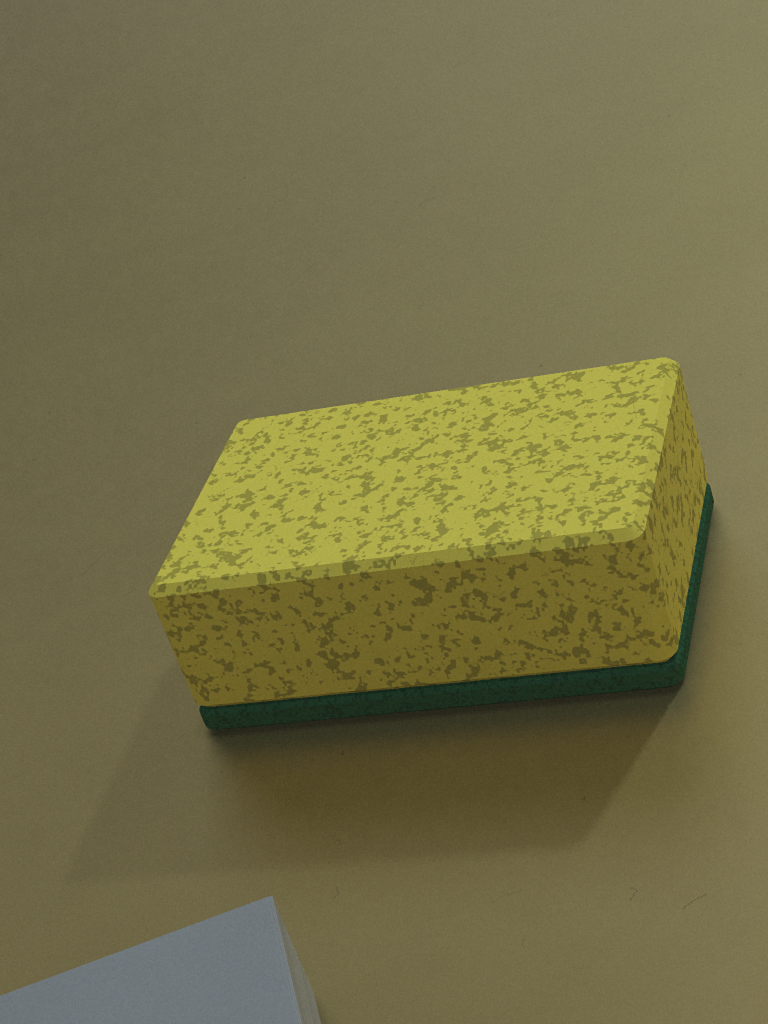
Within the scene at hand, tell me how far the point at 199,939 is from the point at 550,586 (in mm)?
107

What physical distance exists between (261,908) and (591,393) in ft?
0.502

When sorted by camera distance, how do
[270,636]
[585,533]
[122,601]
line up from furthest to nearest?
[122,601], [270,636], [585,533]

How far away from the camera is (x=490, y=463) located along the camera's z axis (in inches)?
17.98

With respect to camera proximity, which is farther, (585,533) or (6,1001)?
(585,533)

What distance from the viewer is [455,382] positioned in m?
0.583

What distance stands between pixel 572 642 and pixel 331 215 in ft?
1.026

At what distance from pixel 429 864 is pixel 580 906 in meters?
0.036

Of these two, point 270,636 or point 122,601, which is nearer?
point 270,636

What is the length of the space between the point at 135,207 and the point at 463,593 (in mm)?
384

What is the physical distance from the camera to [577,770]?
1.391 ft

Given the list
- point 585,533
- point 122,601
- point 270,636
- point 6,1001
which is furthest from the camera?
point 122,601

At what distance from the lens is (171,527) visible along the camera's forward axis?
0.561 meters

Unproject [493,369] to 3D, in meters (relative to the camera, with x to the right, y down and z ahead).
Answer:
(0.031, -0.040, 0.583)

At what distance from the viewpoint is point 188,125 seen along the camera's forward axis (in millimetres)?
840

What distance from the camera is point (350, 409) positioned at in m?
0.498

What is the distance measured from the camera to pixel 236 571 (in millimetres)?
450

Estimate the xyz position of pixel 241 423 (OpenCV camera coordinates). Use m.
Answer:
(-0.035, -0.022, 0.509)

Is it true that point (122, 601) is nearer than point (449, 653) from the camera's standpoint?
No

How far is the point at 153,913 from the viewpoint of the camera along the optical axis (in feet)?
1.396

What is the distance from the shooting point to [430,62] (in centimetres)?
81.8

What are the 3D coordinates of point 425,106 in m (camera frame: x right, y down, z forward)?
(0.016, -0.152, 0.778)
